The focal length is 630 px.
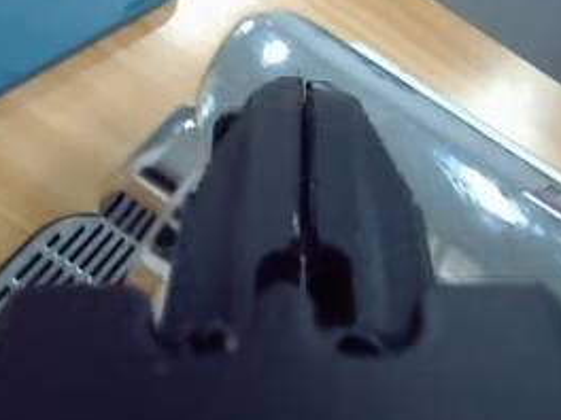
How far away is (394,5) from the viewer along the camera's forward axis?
475mm

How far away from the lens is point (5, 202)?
0.314 m

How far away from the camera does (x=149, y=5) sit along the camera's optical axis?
38.4cm

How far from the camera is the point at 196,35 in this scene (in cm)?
39.9

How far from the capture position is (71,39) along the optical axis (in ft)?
1.194

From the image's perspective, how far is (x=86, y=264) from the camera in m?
0.289

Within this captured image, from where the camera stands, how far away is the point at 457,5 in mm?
1725

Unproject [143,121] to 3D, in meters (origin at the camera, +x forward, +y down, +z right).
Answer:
(0.359, -0.051, -0.079)

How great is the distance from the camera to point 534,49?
1.743m

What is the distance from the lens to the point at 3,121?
0.331m
